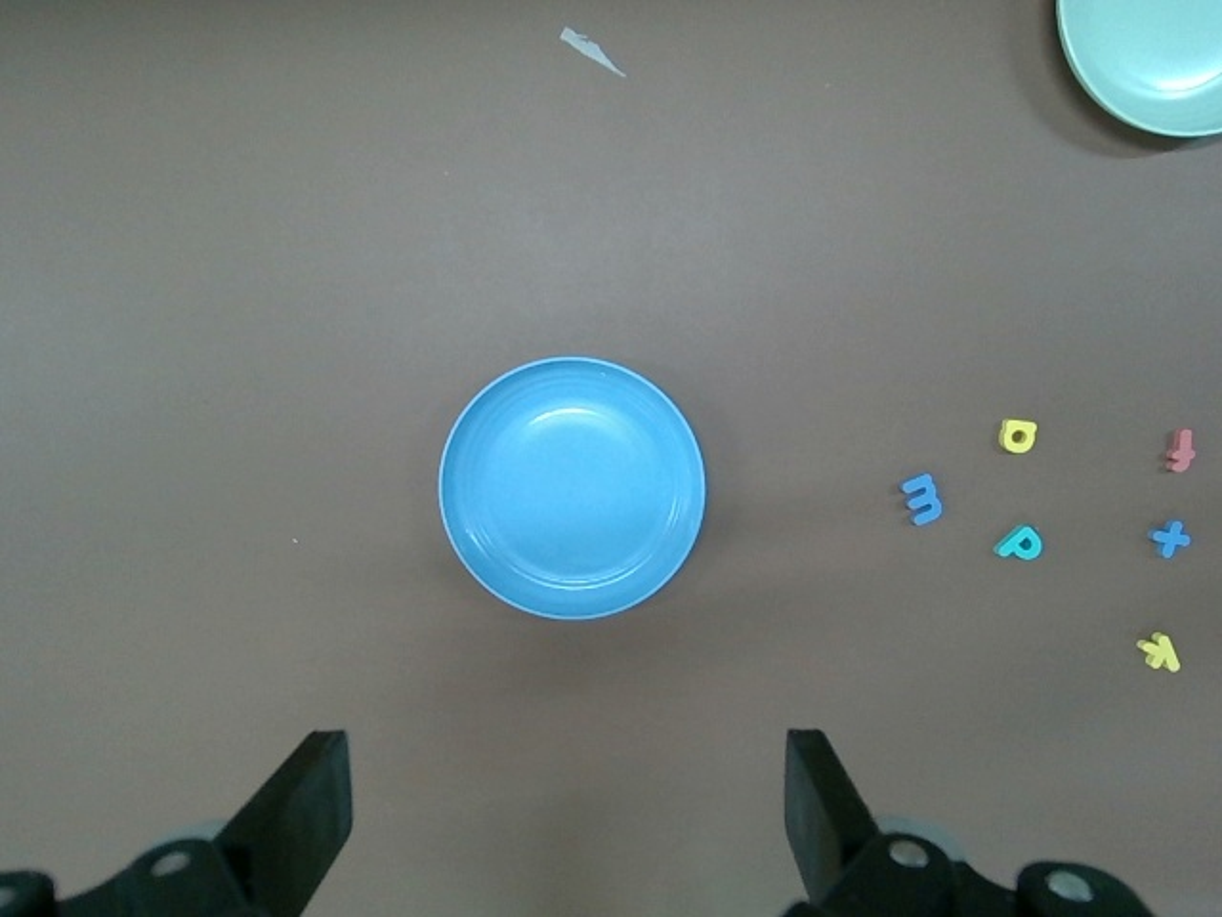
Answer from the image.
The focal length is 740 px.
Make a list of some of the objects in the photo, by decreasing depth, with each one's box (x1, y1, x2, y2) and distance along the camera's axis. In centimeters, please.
1. blue letter: [995, 525, 1043, 562], 57.8 cm
2. blue plus sign: [1149, 520, 1191, 560], 57.5 cm
3. blue letter: [899, 474, 943, 525], 57.2 cm
4. yellow letter: [999, 418, 1037, 455], 56.9 cm
5. blue plate: [439, 357, 705, 619], 56.6 cm

